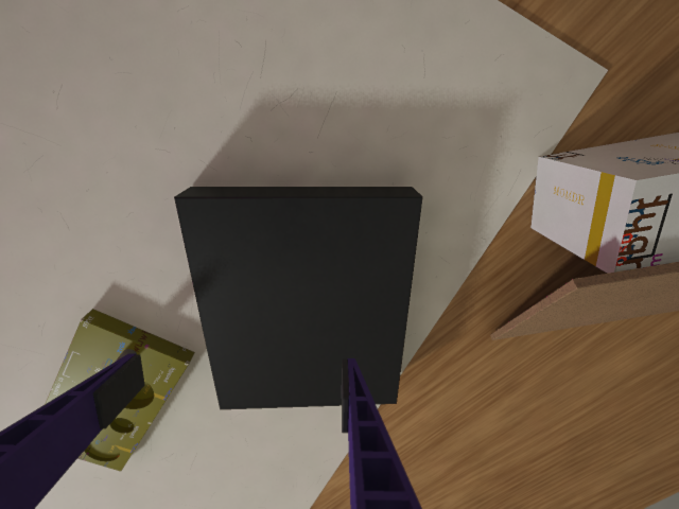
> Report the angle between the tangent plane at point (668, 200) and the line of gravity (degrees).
90
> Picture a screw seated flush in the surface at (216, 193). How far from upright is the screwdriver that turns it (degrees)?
88
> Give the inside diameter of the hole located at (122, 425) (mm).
20
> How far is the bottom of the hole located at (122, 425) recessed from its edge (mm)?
6
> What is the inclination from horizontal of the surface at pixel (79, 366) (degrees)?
0
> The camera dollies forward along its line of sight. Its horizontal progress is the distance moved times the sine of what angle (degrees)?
25
